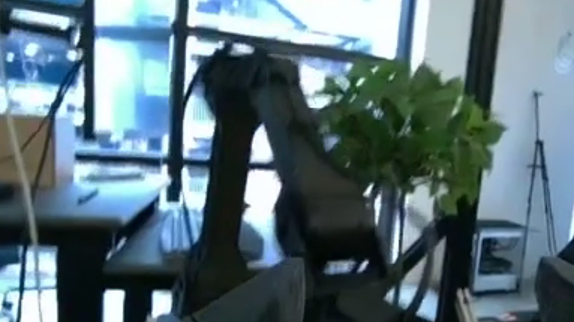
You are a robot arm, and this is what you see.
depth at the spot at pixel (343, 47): 3.3 m
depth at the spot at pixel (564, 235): 3.1 m
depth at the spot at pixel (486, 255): 3.1 m
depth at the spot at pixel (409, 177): 0.6 m
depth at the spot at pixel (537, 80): 3.1 m
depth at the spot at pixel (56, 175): 1.1 m
